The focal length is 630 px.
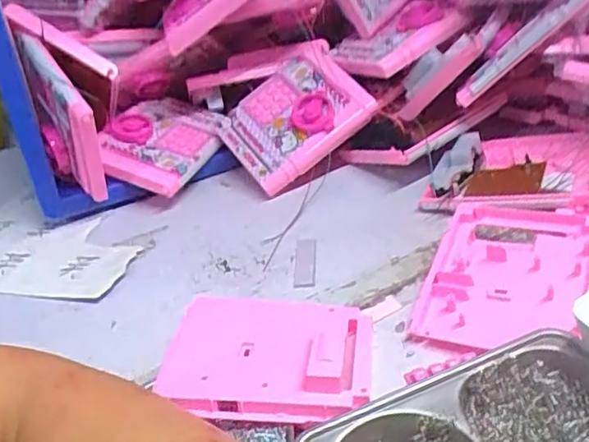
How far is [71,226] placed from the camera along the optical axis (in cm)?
70.8

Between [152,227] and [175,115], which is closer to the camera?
[152,227]

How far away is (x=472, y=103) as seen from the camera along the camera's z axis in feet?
2.206

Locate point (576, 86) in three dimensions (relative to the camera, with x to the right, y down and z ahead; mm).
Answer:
(279, -133, 625)

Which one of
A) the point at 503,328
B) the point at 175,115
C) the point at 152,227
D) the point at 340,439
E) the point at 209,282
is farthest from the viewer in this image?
the point at 175,115

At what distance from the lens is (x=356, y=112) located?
71.4 centimetres

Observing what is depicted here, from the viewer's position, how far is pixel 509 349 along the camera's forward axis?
447 mm

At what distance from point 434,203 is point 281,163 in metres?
0.170

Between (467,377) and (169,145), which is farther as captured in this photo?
(169,145)

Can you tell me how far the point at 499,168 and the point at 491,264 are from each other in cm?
16.3

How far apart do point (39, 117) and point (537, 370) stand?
0.537m

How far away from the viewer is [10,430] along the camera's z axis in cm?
25.6

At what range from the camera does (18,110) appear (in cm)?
65.0

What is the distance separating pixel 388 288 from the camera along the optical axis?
0.562 m

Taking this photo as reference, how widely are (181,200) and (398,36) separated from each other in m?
0.313

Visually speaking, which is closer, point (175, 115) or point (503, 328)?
point (503, 328)

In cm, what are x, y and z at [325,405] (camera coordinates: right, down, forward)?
(2.1, 12.4, 42.4)

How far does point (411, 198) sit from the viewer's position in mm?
666

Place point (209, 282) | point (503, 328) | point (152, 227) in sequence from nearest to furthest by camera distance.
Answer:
1. point (503, 328)
2. point (209, 282)
3. point (152, 227)

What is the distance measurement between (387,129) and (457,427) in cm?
41.2

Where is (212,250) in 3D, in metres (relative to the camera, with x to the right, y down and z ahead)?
(-0.082, 0.029, 0.629)

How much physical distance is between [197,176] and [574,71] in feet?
1.397

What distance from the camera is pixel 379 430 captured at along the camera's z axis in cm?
41.5
